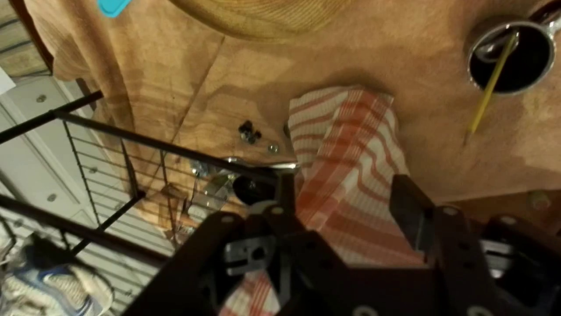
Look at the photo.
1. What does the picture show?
A gripper is held over a striped cloth on a brownish-orange covered surface, with a metal cup, a wire rack and other items around it.
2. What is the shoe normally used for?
Wearing on the foot
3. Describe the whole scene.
A dark gripper reaches in from the bottom of the view toward a red-and-white striped cloth lying on a brownish-orange covering. A metal cup with a thin yellow stick across it is at the upper right, and part of a woven, straw-coloured item shows at the top. A black wire rack is on the left, with a shoe in the lower left corner.
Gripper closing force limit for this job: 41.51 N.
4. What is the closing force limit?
The gripper's closing force limit is 41.51 N.
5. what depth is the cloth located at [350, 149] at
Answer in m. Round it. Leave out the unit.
0.35
